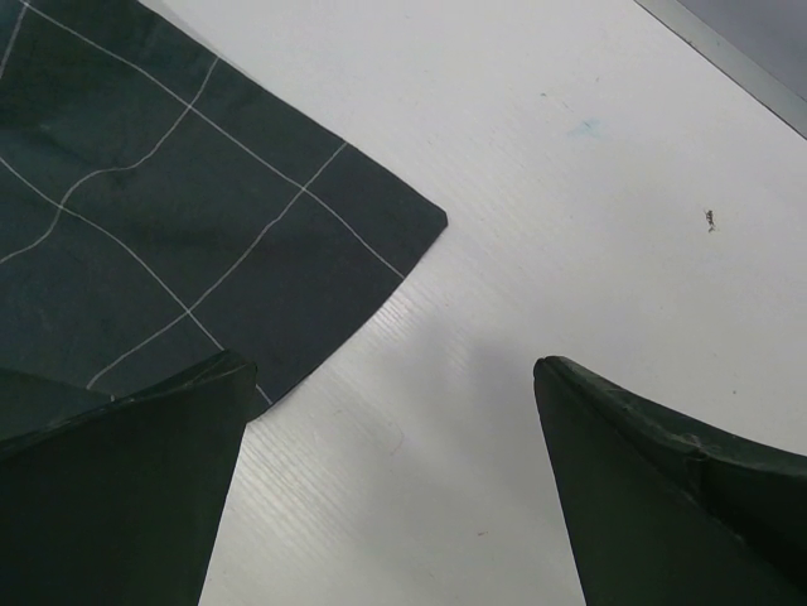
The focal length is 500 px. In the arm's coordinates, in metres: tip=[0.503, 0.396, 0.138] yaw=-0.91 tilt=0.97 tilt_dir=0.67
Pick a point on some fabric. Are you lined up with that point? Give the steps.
Fabric: pixel (185, 221)
Where the gripper would land if lowered straight down: (398, 356)
Offset right in the picture ≈ -0.117 m
Offset up in the picture ≈ 0.072 m
Picture right, in the arm's axes = (cos(yaw), sin(yaw)) = (cos(-0.91), sin(-0.91)) = (0.614, -0.790)
Picture up, in the arm's axes = (-sin(yaw), cos(yaw)) = (0.790, 0.614)
Move = offset right * picture right + offset up * picture up = -0.117 * (0.614, -0.790) + 0.072 * (0.790, 0.614) = (-0.015, 0.137) m
Goal = tip + move = (0.503, 0.396) + (-0.015, 0.137) = (0.488, 0.533) m
Distance to move = sqrt((-0.015)^2 + 0.137^2) = 0.138 m
Lined up (within 0.02 m)? 0.138 >= 0.02, so no
